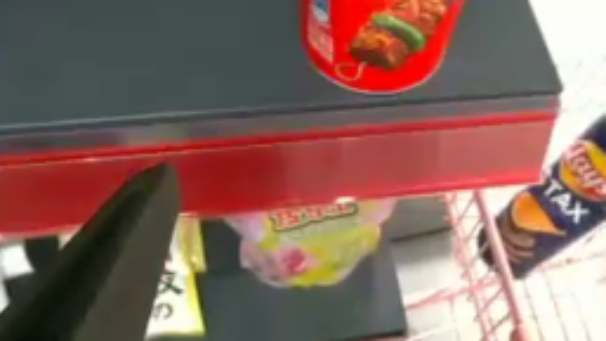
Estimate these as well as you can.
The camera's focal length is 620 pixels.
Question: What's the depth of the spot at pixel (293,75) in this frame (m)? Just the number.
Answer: 0.251

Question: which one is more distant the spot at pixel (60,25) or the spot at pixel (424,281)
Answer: spot at pixel (424,281)

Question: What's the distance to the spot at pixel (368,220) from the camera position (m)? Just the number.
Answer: 0.569

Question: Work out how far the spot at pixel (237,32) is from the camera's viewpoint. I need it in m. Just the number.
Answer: 0.264

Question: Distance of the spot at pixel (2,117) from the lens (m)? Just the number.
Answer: 0.237

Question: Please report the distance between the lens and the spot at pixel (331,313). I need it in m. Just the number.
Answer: 0.629

